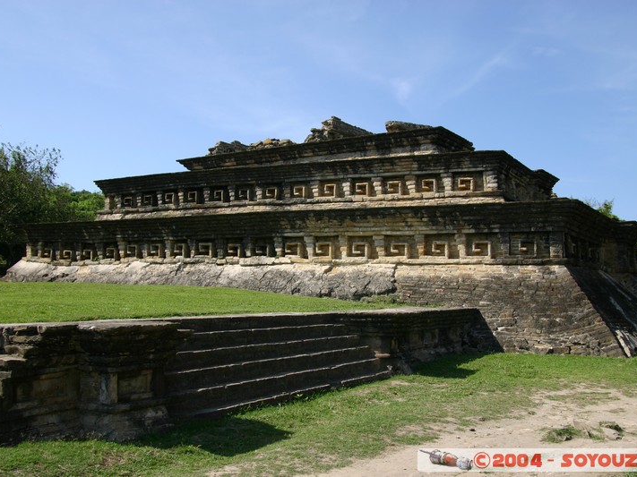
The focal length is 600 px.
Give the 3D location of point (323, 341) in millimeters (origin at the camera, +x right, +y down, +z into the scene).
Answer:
(94, 1775, 10337)

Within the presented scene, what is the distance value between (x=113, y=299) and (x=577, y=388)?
8728 millimetres

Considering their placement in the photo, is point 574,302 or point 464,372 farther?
point 574,302

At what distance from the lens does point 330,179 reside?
19.4m

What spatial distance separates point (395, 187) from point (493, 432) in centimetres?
1176

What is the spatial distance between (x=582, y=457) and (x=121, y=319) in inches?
224

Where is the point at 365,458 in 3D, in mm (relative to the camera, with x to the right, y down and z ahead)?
(500, 2320, 6302)

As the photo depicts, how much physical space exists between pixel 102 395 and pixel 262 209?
1386 cm

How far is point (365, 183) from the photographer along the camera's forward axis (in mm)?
19000

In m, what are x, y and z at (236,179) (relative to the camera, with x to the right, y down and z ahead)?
(-2.80, -2.03, 20.70)

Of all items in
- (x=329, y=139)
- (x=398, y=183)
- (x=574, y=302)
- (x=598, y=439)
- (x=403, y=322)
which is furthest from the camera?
(x=329, y=139)

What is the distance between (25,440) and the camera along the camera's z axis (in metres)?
6.04

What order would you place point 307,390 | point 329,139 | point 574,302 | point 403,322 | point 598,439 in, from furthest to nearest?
point 329,139, point 574,302, point 403,322, point 307,390, point 598,439

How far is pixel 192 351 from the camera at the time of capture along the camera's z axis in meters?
7.98

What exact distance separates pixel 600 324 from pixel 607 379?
2.62 meters

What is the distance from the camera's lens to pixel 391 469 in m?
5.98

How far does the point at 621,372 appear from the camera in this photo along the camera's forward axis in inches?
441

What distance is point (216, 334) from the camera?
8562 millimetres

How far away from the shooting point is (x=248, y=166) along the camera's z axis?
22.7 metres

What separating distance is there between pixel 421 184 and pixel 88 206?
38064 mm

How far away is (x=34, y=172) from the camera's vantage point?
3656 cm

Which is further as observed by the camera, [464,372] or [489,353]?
[489,353]

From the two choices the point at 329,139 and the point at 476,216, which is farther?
the point at 329,139
